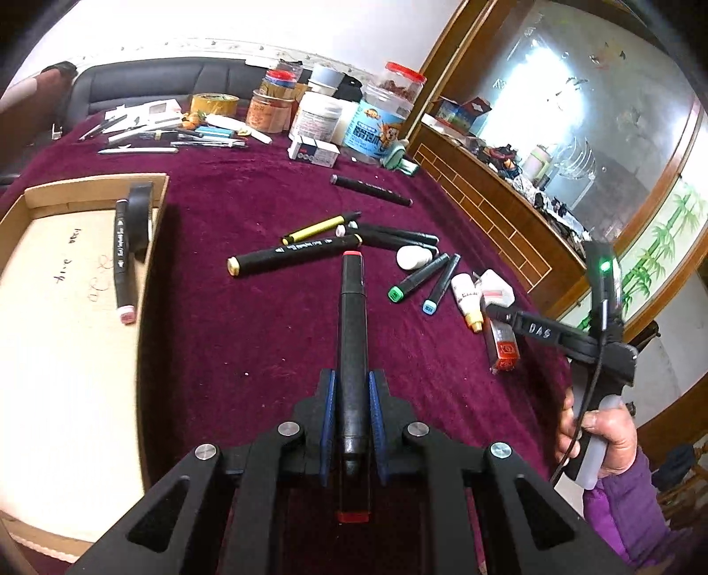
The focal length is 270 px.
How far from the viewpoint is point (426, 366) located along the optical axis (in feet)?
0.750

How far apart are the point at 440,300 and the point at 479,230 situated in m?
0.276

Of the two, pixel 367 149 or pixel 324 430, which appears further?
pixel 367 149

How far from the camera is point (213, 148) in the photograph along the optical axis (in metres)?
0.334

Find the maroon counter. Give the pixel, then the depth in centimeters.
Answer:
(248, 336), 18.1 centimeters

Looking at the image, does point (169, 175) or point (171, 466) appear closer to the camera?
point (171, 466)

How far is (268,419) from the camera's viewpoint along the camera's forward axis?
5.93 inches

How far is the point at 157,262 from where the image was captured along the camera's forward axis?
182mm

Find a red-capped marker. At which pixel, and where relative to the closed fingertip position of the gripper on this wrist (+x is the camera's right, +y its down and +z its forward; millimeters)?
[353,336], offset (2, -19, 1)

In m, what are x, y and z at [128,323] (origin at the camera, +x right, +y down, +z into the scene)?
(-0.150, 0.012, 0.140)

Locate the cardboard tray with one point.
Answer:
[27, 195]

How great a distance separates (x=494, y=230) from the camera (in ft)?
3.137

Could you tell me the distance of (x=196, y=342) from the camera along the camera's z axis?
0.161m

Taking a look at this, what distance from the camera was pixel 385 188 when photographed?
0.456 m

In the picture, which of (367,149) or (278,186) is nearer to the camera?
(278,186)

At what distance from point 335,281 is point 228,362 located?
4.99 inches

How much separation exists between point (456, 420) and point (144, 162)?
475mm

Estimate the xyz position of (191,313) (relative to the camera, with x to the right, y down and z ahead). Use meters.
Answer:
(-0.113, 0.006, 0.171)

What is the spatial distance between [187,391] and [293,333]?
0.289 ft

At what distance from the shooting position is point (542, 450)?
0.211 metres
